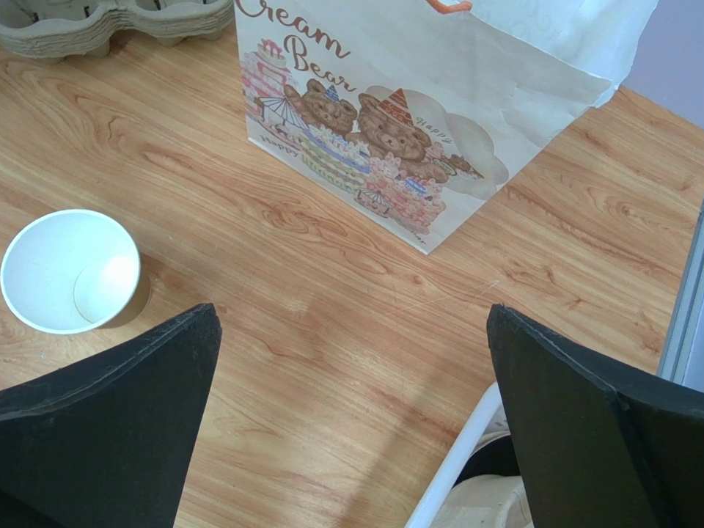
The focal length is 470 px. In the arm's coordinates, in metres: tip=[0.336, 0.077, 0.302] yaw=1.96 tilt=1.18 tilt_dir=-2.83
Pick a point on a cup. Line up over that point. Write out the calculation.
Cup: pixel (70, 266)
Spot straight below the gripper: (297, 371)
Offset right in the picture: about -0.181 m
Offset up in the picture: about 0.075 m
Picture right, in the arm's axes = (cos(yaw), sin(yaw)) = (cos(1.96), sin(1.96)) = (-0.379, 0.925)
Picture up, in the arm's axes = (-sin(yaw), cos(yaw)) = (-0.925, -0.379)
Move = offset right * picture right + offset up * picture up = -0.181 * (-0.379, 0.925) + 0.075 * (-0.925, -0.379) = (-0.001, -0.196) m
Target = tip + move = (0.336, 0.077) + (-0.001, -0.196) = (0.335, -0.119) m
Length of the move = sqrt((-0.001)^2 + (-0.196)^2) = 0.196 m
Lined up to begin with (within 0.02 m)? 0.196 >= 0.02, so no
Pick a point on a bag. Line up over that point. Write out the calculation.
Bag: pixel (409, 97)
Spot straight below the gripper: (297, 371)
Offset right in the picture: about 0.049 m
Offset up in the picture: about 0.146 m
Picture right, in the arm's axes = (cos(yaw), sin(yaw)) = (cos(1.96), sin(1.96)) = (-0.379, 0.925)
Picture up, in the arm's axes = (-sin(yaw), cos(yaw)) = (-0.925, -0.379)
Move = offset right * picture right + offset up * picture up = 0.049 * (-0.379, 0.925) + 0.146 * (-0.925, -0.379) = (-0.154, -0.010) m
Target = tip + move = (0.336, 0.077) + (-0.154, -0.010) = (0.182, 0.067) m
Length of the move = sqrt((-0.154)^2 + (-0.010)^2) = 0.154 m
Lined up to begin with (within 0.02 m)? 0.154 >= 0.02, so no
